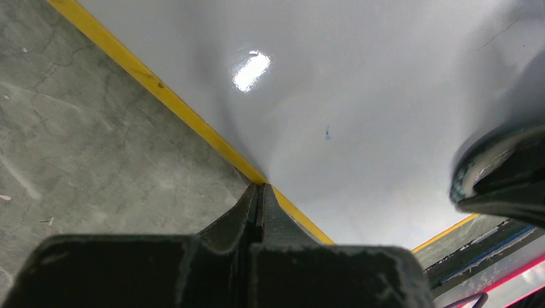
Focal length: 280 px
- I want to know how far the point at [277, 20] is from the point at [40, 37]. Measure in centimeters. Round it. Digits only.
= 8
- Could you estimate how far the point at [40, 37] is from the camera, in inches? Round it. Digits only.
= 3
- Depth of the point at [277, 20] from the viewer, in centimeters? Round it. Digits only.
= 10
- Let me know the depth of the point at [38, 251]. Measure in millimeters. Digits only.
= 34
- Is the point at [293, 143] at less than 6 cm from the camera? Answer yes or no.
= No.
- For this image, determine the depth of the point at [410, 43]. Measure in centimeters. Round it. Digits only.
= 12
